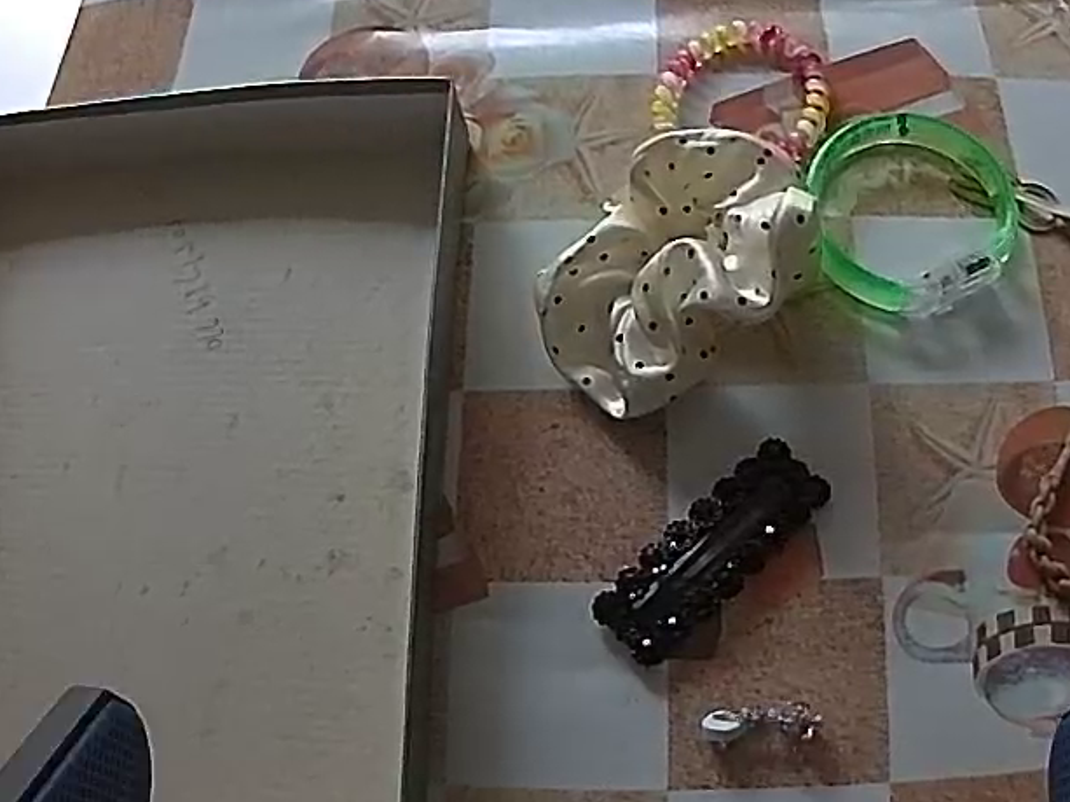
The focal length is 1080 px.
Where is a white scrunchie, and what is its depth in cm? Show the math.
Location: (702, 247)
Endpoints: (557, 369), (786, 156)
Apparent size = √((786 − 557)² + (369 − 156)²) = 313 px
Actual size ≈ 10.0 cm
Depth = focal length × actual size ÷ apparent size = 1080 × 10.0 ÷ 313 = 34.5 cm
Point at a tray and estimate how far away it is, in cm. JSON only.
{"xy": [159, 420], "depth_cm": 35.2}
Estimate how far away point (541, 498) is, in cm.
34.0
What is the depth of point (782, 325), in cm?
35.7
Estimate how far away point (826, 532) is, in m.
0.331
